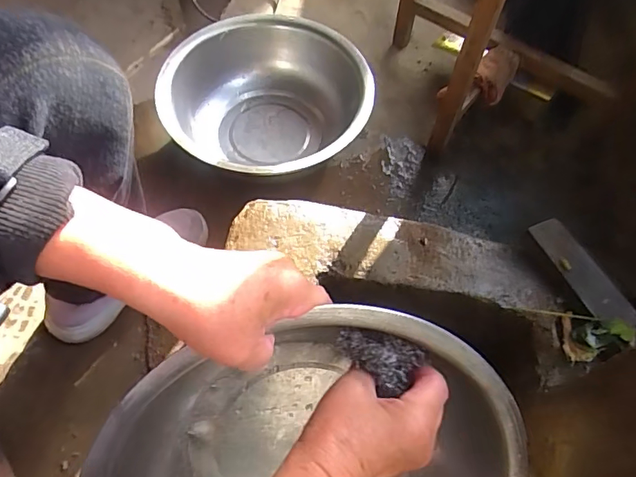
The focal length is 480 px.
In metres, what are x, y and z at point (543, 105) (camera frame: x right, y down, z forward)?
(0.387, -0.228, 0.837)

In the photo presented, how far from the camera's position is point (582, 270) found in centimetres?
55.2

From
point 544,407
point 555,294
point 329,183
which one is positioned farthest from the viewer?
point 329,183

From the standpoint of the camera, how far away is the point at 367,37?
102.1 cm

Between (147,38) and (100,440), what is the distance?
795mm

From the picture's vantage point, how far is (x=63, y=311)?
1.949 feet

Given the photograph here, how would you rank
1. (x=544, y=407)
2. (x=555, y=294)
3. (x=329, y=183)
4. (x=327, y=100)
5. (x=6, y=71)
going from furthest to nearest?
1. (x=327, y=100)
2. (x=329, y=183)
3. (x=555, y=294)
4. (x=544, y=407)
5. (x=6, y=71)

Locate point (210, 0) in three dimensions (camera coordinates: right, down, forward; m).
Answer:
(-0.225, -0.497, 1.011)

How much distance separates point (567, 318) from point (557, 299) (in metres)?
0.03

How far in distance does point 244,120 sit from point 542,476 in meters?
0.67

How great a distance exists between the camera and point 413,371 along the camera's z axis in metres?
0.33

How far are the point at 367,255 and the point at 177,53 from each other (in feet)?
1.51

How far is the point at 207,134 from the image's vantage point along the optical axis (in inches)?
31.41

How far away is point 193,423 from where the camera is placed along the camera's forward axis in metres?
0.40

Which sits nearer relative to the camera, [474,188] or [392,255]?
[392,255]

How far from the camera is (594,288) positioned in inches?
21.34

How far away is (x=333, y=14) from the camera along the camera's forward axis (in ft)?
3.25

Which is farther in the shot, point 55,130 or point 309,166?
point 309,166

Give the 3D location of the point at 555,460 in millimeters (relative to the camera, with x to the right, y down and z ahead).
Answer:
(216, 202, 442)

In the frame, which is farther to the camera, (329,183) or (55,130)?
(329,183)

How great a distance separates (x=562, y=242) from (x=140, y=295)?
494 mm

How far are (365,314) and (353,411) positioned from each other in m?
0.06

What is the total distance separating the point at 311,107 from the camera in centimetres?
84.3
